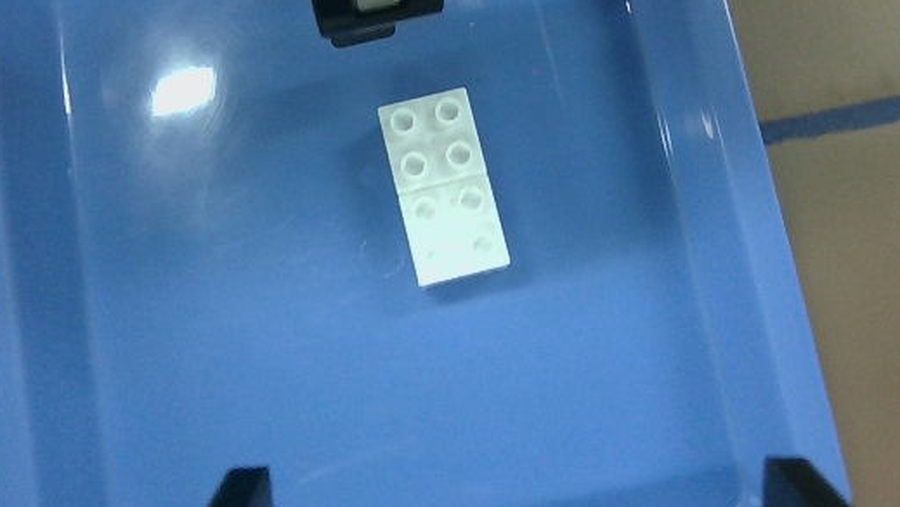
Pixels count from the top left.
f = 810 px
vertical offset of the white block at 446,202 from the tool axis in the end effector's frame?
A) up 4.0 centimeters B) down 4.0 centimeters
A
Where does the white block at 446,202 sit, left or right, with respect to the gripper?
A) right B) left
B
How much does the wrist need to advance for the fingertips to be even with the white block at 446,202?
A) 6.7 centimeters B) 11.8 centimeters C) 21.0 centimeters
B
